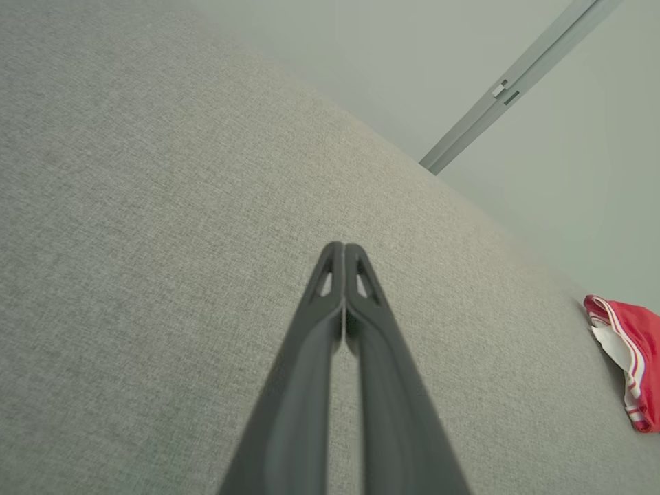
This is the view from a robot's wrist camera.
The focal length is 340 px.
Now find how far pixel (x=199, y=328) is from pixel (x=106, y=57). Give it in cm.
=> 21.6 cm
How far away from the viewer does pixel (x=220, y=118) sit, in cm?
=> 26.4 cm
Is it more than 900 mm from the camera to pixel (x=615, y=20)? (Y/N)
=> N
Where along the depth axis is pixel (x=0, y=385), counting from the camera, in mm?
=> 124 mm
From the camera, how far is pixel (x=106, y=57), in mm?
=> 236 mm
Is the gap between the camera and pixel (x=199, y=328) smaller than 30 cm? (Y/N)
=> Y
